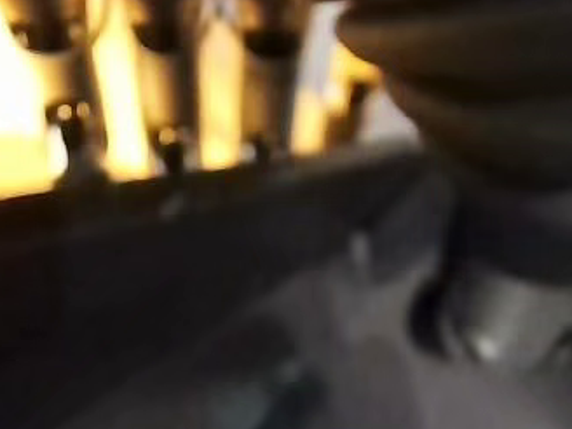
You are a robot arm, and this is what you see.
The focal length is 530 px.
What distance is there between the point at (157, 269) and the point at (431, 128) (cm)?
~3.8 cm.
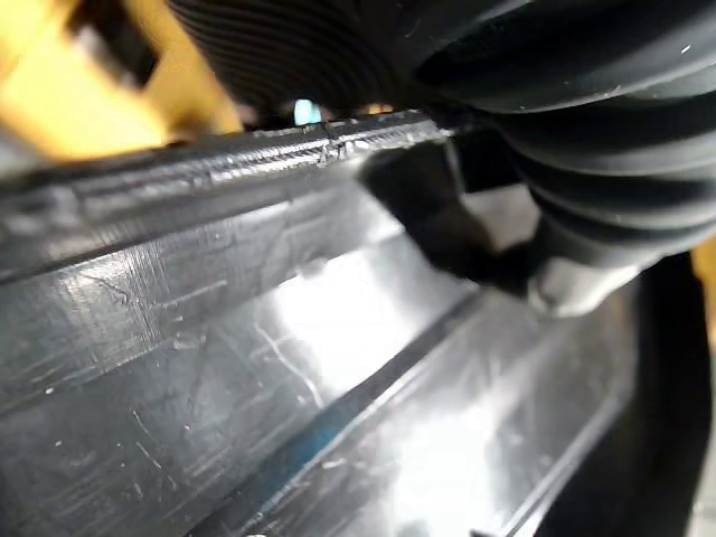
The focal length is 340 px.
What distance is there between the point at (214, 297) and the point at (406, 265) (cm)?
~4.7 cm.
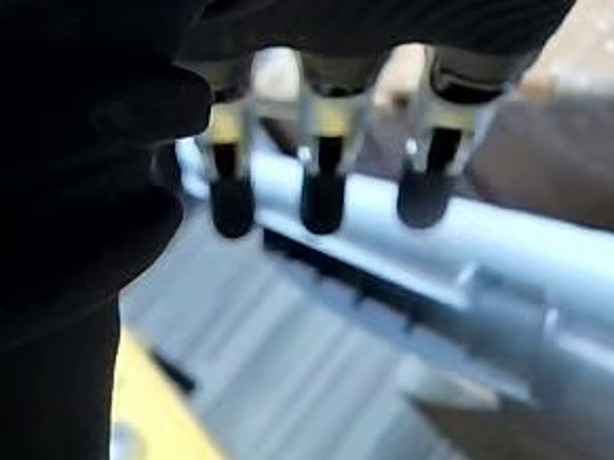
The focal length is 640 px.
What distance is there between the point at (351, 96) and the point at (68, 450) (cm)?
~9.1 cm.
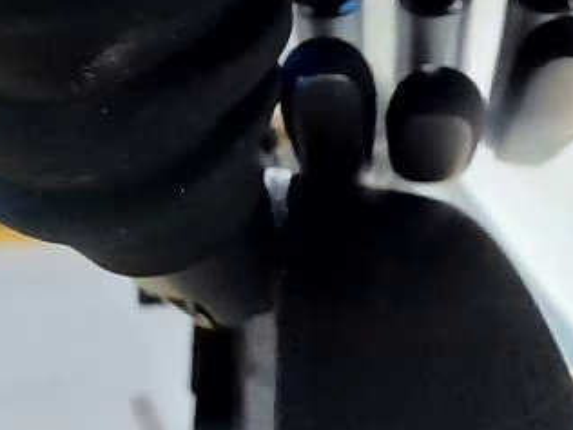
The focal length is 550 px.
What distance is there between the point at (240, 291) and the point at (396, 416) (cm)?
~4.1 cm.
